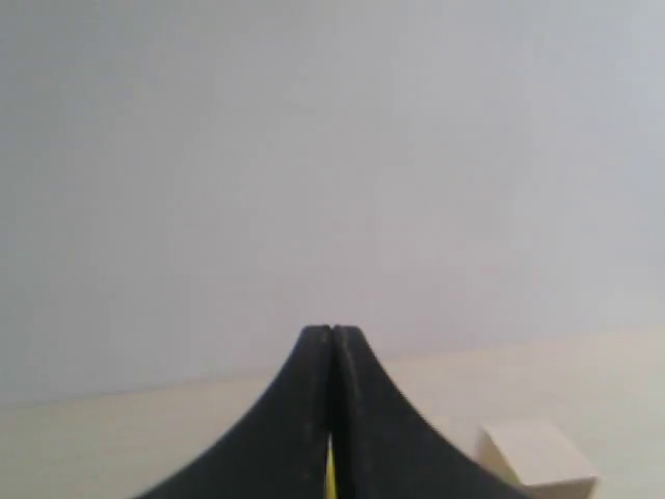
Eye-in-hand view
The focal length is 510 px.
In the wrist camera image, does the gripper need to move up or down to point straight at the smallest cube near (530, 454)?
down
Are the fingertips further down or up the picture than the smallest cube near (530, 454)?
up
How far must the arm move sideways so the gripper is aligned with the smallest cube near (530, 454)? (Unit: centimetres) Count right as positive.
18.4
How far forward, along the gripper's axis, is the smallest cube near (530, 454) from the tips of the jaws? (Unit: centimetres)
27.5
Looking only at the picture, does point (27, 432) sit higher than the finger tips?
no
